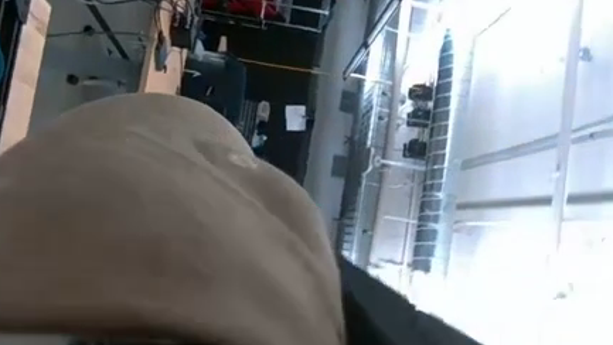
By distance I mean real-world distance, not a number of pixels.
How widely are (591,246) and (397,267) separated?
2109mm

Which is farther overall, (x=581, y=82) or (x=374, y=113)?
(x=374, y=113)

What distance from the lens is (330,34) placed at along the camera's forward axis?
5.406 meters

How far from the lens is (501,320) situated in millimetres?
3197

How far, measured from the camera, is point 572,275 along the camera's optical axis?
2775 millimetres

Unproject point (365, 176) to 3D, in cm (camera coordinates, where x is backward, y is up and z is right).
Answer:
(-512.4, -4.4, 63.7)

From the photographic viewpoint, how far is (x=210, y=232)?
0.221ft

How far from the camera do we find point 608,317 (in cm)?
248.9

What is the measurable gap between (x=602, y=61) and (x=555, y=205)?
0.894m

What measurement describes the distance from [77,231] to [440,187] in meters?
4.325

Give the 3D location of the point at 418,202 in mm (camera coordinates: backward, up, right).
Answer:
(-4649, -307, 1094)

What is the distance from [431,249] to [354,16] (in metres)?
2.833

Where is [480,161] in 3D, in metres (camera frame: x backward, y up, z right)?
(-3.924, 0.082, 1.423)

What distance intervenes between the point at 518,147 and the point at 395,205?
4.875 ft

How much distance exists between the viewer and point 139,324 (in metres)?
0.058

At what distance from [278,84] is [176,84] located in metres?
3.001

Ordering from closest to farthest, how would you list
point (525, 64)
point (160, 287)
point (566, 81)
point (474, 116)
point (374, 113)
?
point (160, 287)
point (566, 81)
point (525, 64)
point (474, 116)
point (374, 113)

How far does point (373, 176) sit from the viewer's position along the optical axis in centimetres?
507.7

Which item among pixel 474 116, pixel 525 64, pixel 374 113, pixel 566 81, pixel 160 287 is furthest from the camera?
pixel 374 113

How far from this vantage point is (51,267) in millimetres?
60

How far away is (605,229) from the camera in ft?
8.677

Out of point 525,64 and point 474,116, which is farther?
point 474,116

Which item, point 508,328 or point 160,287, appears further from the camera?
point 508,328
